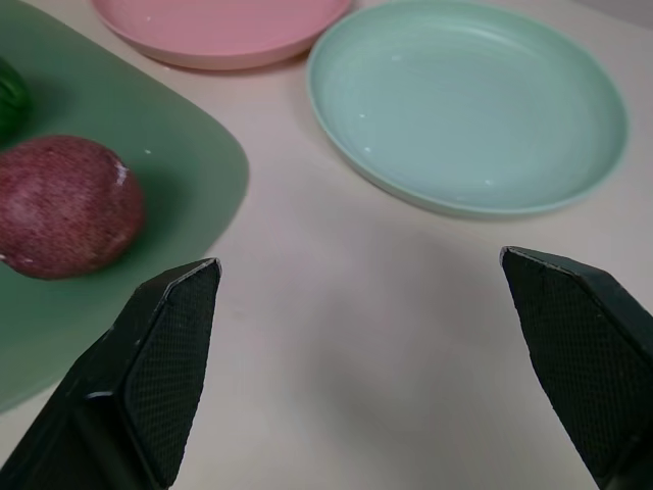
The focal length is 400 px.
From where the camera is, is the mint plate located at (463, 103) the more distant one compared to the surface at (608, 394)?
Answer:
yes
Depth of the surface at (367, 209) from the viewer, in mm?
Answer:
roughly 225mm
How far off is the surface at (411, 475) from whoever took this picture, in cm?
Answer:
roughly 14.9cm
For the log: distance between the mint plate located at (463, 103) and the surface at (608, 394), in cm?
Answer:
roughly 24.4cm
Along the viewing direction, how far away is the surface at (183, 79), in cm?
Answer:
roughly 28.1cm
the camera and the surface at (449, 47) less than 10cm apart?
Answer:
no
